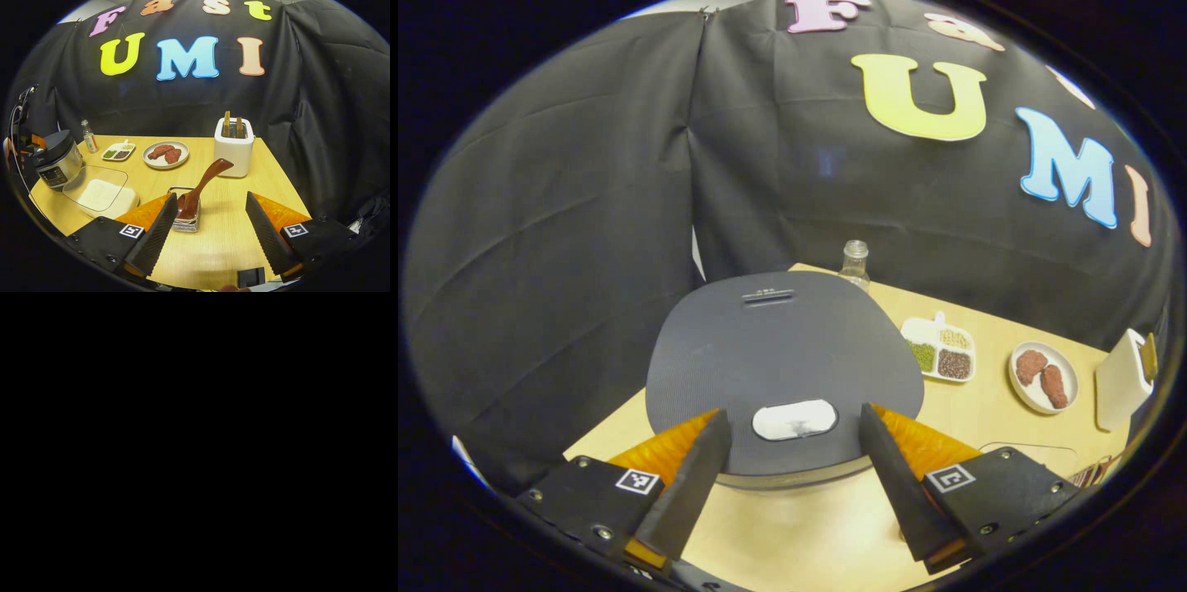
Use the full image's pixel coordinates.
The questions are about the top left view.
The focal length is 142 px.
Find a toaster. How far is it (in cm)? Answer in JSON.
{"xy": [233, 149], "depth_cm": 42.0}
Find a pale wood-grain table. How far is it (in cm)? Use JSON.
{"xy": [232, 239], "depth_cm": 24.0}
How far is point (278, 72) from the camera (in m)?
0.75
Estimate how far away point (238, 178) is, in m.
0.46
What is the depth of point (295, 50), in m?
0.67
